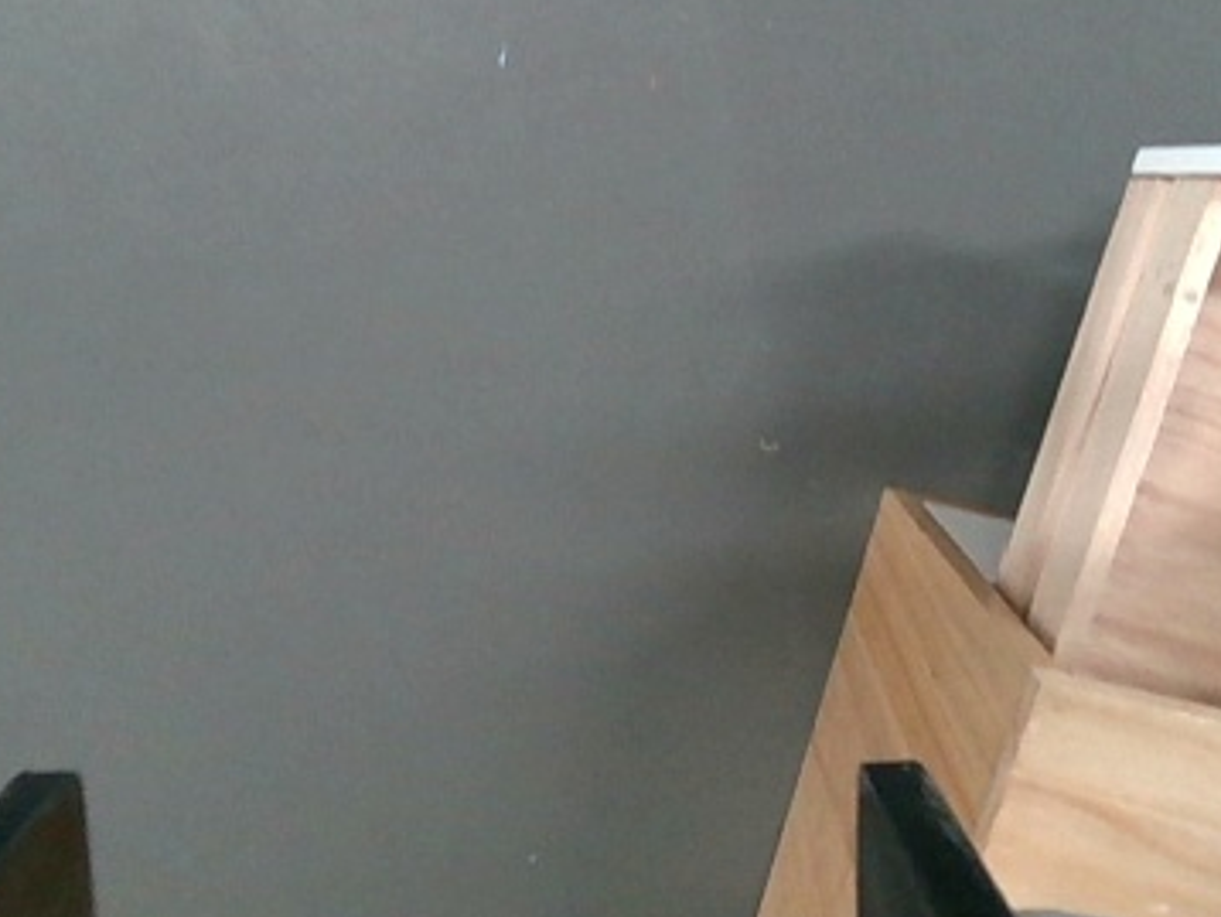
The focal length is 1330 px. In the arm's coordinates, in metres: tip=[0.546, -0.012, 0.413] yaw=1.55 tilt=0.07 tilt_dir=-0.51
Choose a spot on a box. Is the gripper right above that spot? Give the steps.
Box: at (1168, 905)
Going straight down, the gripper lands at: (572, 352)
Offset right in the picture ≈ 0.182 m
Offset up in the picture ≈ -0.138 m
Picture right, in the arm's axes = (cos(yaw), sin(yaw)) = (cos(1.55), sin(1.55)) = (0.021, 1.000)
Picture up, in the arm's axes = (-sin(yaw), cos(yaw)) = (-1.000, 0.021)
Move = offset right × picture right + offset up × picture up = 0.182 × (0.021, 1.000) + (-0.138) × (-1.000, 0.021) = (0.142, 0.179) m
Target = tip + move = (0.546, -0.012) + (0.142, 0.179) = (0.688, 0.167) m
Length of the move = √(0.142² + 0.179²) = 0.228 m
Lined up (within 0.02 m)? 0.228 ≥ 0.02, so no
